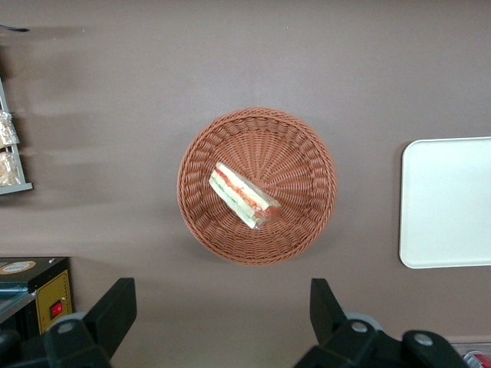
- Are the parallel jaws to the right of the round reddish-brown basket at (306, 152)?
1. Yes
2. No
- 2.
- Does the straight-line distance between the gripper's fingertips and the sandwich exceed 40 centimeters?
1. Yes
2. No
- 2.
